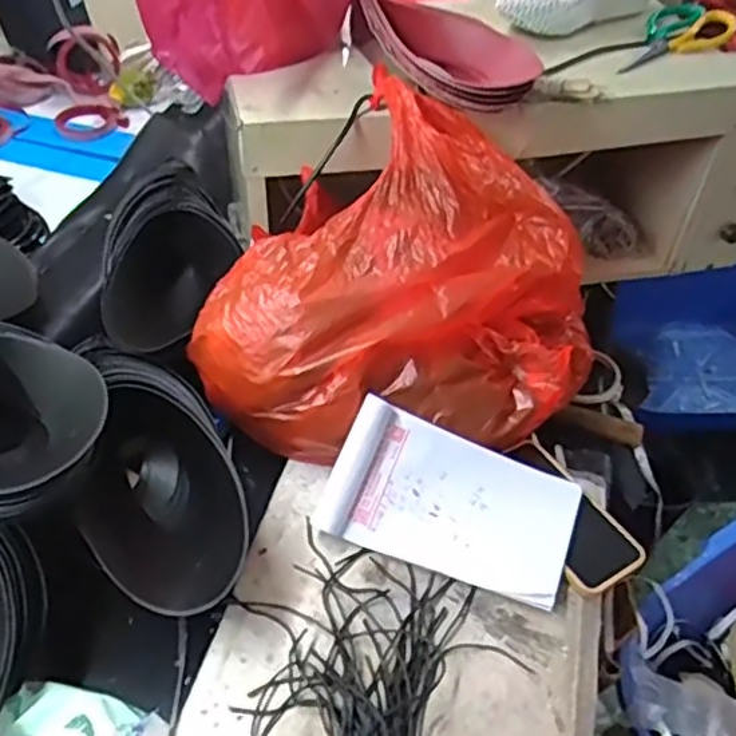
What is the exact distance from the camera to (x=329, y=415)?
27.49 inches

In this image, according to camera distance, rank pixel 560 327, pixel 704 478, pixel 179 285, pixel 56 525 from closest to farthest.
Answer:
1. pixel 56 525
2. pixel 560 327
3. pixel 179 285
4. pixel 704 478

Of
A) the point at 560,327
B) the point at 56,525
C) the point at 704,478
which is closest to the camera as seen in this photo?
the point at 56,525

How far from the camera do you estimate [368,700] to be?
0.585 meters

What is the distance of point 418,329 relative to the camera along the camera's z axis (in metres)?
0.708

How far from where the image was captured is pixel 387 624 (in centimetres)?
64.0

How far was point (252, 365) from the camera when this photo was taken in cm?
69.5

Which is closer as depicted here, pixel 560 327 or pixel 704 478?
pixel 560 327

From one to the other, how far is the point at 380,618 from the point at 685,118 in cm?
67.9

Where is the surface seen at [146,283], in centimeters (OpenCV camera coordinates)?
(-25.1, -9.6, 85.6)

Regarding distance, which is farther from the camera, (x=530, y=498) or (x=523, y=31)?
(x=523, y=31)

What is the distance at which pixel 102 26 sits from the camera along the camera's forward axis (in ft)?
4.030

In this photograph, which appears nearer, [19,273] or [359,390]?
[359,390]

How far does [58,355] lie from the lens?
63.3cm

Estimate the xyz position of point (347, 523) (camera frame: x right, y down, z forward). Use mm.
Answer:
(-19, 144, 695)

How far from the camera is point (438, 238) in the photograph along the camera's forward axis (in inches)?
28.27

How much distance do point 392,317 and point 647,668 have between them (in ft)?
1.428

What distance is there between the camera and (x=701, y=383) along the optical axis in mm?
1864

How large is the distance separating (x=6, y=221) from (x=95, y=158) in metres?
0.247

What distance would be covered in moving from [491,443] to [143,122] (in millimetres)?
764

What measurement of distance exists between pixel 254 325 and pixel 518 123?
0.371 meters

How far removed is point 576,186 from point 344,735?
73.9cm

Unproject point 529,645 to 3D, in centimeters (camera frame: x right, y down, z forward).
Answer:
(13.6, 23.4, 63.6)
